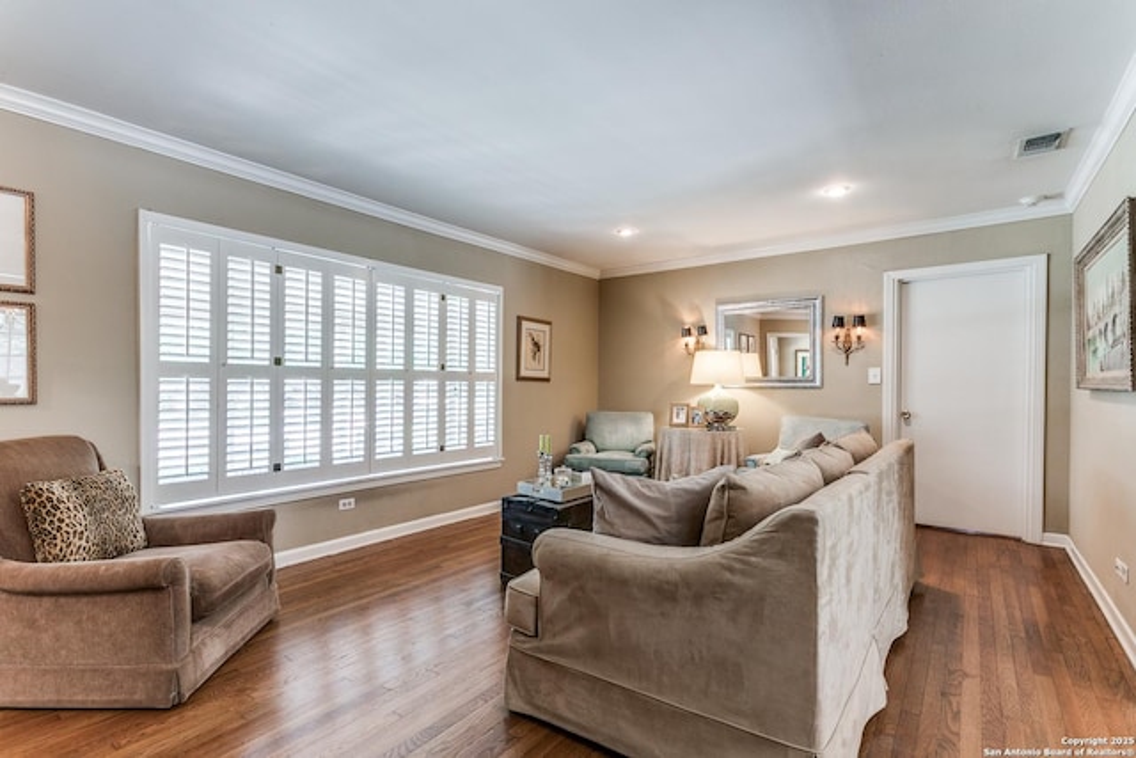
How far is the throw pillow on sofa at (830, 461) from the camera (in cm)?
236.3
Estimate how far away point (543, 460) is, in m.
3.47
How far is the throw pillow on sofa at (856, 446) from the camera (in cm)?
291.6
